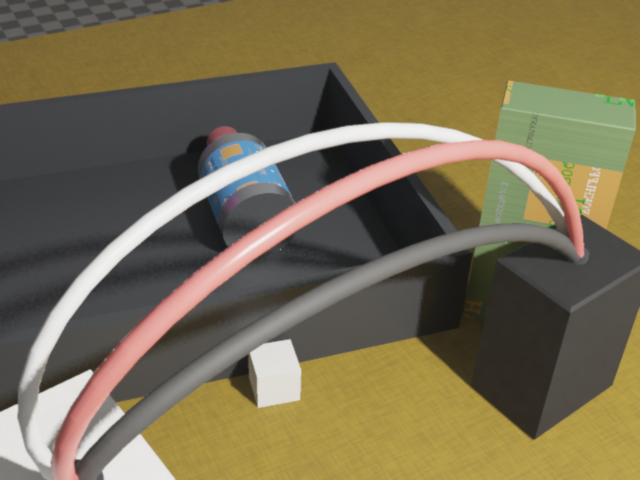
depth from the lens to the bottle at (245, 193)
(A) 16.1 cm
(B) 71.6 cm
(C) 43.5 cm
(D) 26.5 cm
(B) 71.6 cm
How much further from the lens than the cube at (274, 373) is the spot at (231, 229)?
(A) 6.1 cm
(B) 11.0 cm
(B) 11.0 cm
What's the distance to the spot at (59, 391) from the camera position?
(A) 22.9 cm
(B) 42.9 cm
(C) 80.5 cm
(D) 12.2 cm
(B) 42.9 cm
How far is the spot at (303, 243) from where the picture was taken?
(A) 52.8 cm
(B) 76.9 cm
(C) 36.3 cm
(B) 76.9 cm
